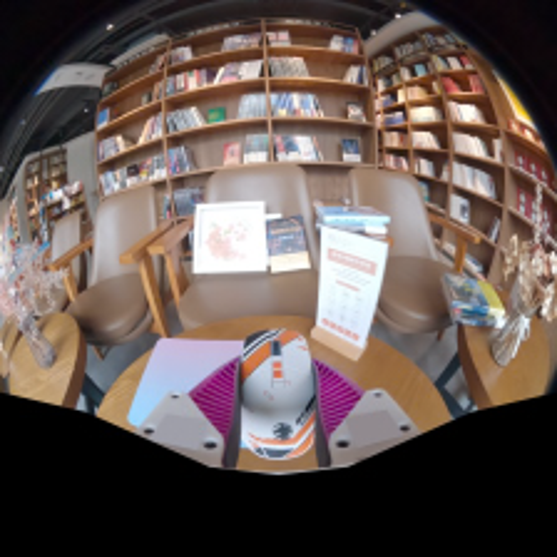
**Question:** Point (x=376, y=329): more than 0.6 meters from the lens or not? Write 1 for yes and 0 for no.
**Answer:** 1

